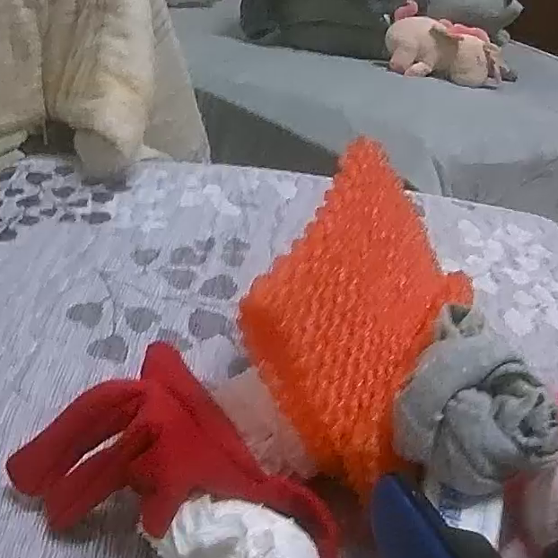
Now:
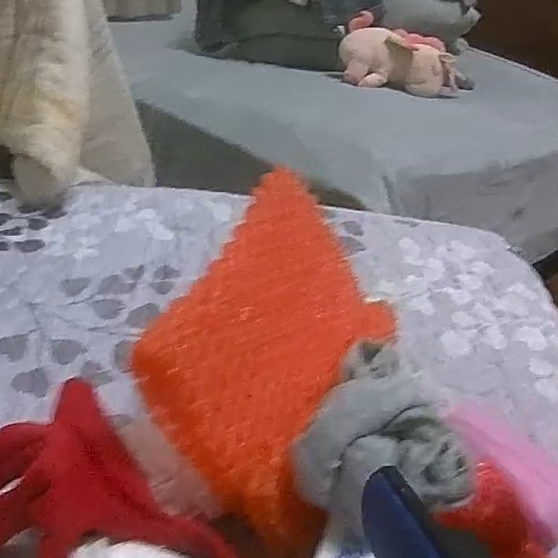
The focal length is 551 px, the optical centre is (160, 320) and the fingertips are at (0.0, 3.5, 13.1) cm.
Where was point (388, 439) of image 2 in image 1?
[485, 393]
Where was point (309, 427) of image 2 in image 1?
[409, 383]
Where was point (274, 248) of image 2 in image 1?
[364, 213]
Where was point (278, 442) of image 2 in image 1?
[376, 400]
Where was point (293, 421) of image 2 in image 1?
[388, 379]
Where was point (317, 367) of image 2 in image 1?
[406, 329]
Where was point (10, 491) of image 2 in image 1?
[106, 449]
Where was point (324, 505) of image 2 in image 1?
[424, 460]
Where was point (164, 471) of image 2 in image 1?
[263, 430]
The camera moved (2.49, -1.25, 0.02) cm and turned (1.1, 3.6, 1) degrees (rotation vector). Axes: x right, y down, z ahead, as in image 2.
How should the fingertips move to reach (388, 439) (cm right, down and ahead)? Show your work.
In image 1: (485, 393)
Lens distortion: too large to triangulate
Estimated depth ≈ 16.1 cm
Right of the camera ≈ 7.2 cm
Down from the camera ≈ 3.8 cm
From the fingertips = (right, down, depth) − fingertips = (7.2, 3.8, 16.1) − (0.0, 3.5, 13.1) = (7.2, 0.3, 3.0) cm
Between the fingers? no
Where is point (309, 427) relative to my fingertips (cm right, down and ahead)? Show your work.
In image 1: (409, 383)
Lens distortion: too large to triangulate
Estimated depth ≈ 17.2 cm
Right of the camera ≈ 4.9 cm
Down from the camera ≈ 3.5 cm
From the fingertips = (right, down, depth) − fingertips = (4.9, 3.5, 17.2) − (0.0, 3.5, 13.1) = (4.9, 0.0, 4.1) cm
Between the fingers? no
